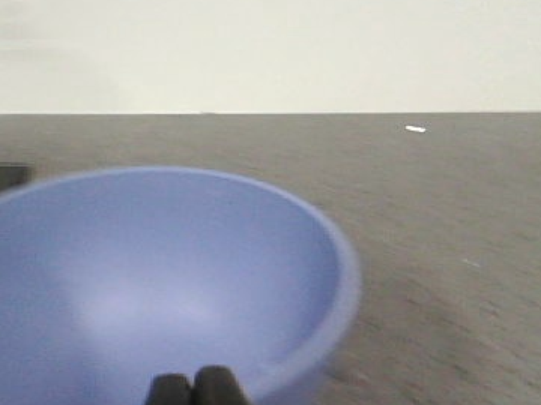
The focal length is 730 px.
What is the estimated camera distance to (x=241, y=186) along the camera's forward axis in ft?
0.932

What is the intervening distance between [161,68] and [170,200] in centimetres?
27.6

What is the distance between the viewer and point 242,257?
28.8cm

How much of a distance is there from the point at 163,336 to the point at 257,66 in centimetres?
30.3

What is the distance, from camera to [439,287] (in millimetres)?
352

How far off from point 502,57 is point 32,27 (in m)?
0.340

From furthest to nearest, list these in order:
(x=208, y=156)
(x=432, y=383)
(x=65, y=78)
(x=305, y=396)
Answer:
(x=65, y=78) → (x=208, y=156) → (x=432, y=383) → (x=305, y=396)

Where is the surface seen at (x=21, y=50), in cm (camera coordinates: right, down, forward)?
(-18.5, -11.4, 53.9)

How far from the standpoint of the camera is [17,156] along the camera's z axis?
48.3 cm

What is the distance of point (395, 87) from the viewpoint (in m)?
0.561

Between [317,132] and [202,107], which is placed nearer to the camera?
[317,132]

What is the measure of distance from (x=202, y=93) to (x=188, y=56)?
3.0 cm

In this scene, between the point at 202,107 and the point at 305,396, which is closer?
the point at 305,396

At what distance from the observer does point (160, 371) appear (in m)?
0.279

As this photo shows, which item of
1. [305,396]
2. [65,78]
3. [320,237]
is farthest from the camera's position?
[65,78]

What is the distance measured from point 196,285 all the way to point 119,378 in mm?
48

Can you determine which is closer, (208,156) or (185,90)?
(208,156)

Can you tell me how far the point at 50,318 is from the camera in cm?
27.7

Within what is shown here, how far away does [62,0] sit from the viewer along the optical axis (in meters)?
0.523

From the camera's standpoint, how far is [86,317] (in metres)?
0.288

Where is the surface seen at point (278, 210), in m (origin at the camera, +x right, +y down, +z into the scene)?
(0.003, 0.003, 0.275)

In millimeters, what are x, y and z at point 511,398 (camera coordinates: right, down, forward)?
(90, 74, 287)

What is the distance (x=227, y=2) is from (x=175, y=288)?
290 mm
